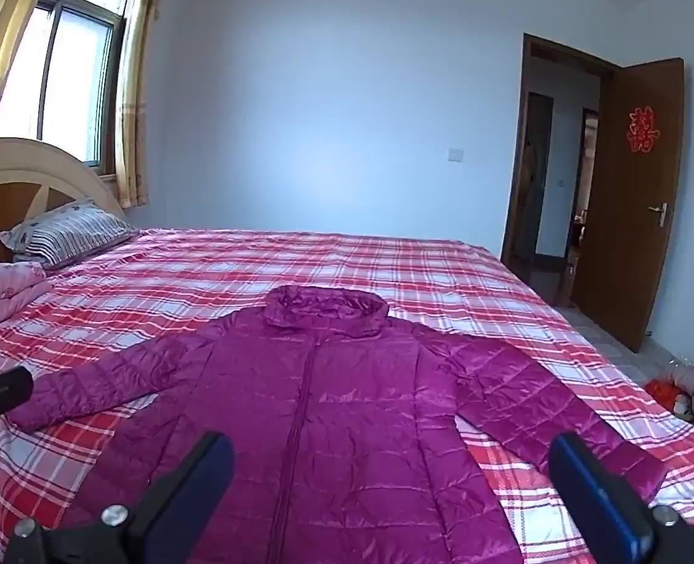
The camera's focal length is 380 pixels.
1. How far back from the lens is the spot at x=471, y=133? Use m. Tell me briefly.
Depth: 2.26 m.
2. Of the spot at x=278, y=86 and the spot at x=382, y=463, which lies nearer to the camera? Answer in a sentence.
The spot at x=382, y=463 sits closer.
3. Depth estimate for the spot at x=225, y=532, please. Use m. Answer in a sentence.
The depth is 0.26 m.
